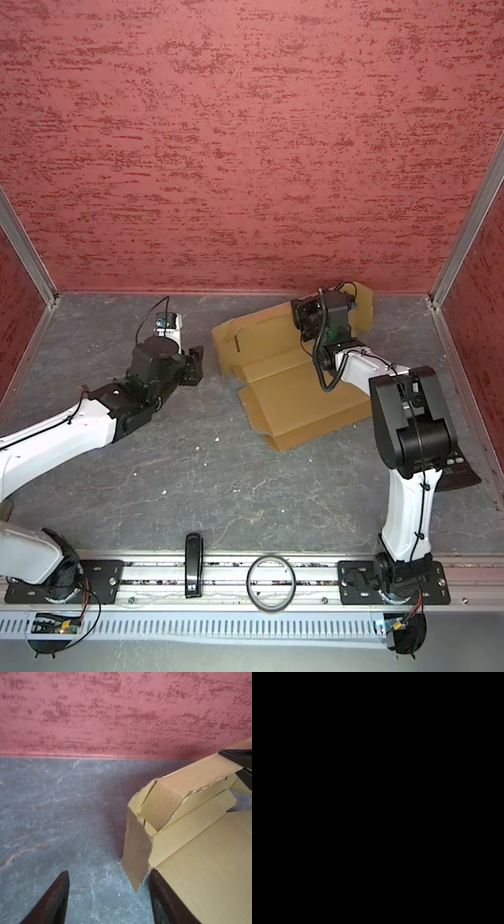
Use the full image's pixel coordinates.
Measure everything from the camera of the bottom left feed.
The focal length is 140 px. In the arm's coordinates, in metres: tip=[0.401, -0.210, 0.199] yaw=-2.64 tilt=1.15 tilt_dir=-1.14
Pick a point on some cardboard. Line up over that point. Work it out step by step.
Cardboard: at (214, 857)
Spot straight below the gripper: (92, 902)
Error right in the image ≈ 0.264 m
Error up in the image ≈ 0.078 m
Image right, in the arm's axes = (cos(yaw), sin(yaw)) = (cos(-2.64), sin(-2.64)) = (-0.877, -0.481)
Image up, in the arm's axes = (-sin(yaw), cos(yaw)) = (0.481, -0.877)
Move = error right × image right + error up × image up = 0.264 × (-0.877, -0.481) + 0.078 × (0.481, -0.877) = (-0.194, -0.195) m
Goal = tip + move = (0.401, -0.210) + (-0.194, -0.195) = (0.207, -0.405) m
Length of the move = √((-0.194)² + (-0.195)²) = 0.275 m
Lined up before the move (within 0.02 m)? 0.275 ≥ 0.02, so no
